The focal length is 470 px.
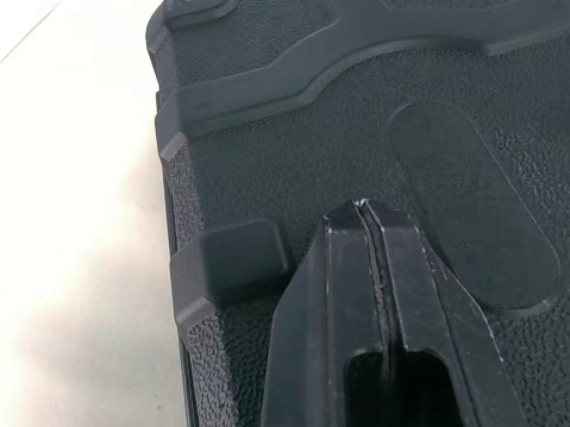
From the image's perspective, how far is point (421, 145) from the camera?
0.114 meters

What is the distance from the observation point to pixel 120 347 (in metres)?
0.164

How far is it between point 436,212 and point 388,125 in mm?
28

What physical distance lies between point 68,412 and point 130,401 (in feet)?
0.066

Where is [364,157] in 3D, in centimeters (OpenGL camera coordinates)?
(2.0, 1.4, -11.4)

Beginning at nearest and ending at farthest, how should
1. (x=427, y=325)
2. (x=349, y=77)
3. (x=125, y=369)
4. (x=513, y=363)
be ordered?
(x=427, y=325) < (x=513, y=363) < (x=349, y=77) < (x=125, y=369)

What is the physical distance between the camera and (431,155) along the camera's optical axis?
0.113 m

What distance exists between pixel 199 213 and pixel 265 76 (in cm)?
4.5

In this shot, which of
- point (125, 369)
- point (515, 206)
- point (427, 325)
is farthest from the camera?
point (125, 369)

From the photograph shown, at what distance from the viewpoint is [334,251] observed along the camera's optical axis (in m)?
0.072

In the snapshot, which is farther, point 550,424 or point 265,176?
point 265,176

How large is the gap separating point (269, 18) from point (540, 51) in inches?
3.23

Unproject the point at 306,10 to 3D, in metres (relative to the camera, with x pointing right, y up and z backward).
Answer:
(0.007, 0.065, -0.147)

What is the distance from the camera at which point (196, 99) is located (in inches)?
5.10

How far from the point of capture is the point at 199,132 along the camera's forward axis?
0.124m

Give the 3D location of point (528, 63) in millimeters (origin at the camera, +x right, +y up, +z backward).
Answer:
(68, 42, -124)

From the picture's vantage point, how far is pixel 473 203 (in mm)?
104

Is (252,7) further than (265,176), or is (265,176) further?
(252,7)

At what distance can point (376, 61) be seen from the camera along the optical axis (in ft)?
0.430

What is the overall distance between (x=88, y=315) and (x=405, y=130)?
127mm

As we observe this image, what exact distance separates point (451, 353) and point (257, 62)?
104mm

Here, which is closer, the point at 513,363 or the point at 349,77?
the point at 513,363

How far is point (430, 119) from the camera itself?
0.389 feet
